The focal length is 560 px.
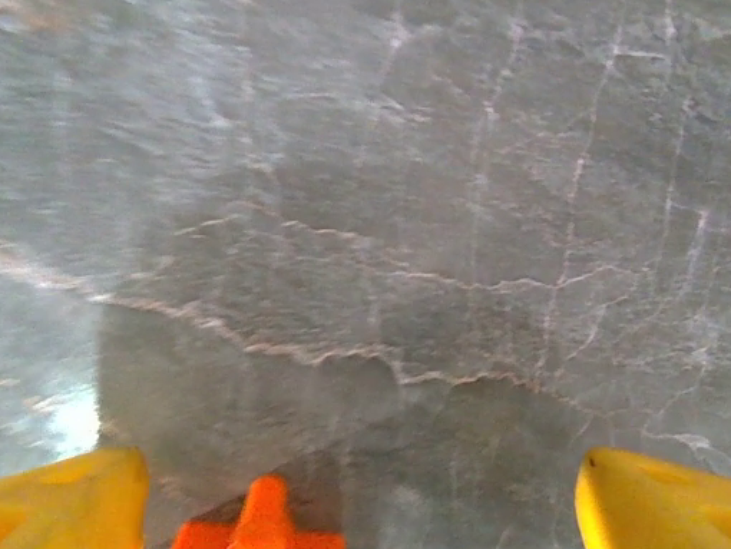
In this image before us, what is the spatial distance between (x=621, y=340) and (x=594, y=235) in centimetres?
2.1

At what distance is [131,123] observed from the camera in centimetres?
9.7

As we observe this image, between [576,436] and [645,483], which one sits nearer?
[645,483]

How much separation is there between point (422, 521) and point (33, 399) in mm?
77

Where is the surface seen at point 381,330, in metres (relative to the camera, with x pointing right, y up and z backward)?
(0.003, -0.010, -0.105)

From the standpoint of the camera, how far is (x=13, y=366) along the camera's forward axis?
0.101 metres

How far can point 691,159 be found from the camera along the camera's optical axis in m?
0.105

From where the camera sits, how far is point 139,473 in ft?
0.295

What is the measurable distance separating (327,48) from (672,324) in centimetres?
8.4

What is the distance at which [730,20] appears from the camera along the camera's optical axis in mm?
102

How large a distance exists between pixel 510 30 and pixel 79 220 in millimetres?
84

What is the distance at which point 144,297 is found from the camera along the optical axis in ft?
0.331

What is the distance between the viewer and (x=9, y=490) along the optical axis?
7.4cm

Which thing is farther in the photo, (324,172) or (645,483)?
(324,172)

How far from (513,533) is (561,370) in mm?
35

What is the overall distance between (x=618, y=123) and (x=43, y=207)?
10.5 cm

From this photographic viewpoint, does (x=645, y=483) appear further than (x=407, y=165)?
No

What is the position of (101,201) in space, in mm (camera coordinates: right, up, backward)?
(-47, 13, -98)

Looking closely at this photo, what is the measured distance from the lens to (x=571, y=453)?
111 mm

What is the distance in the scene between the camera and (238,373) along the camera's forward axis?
0.342 feet

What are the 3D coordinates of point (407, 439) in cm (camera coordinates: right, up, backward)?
(0.8, -3.2, -10.9)
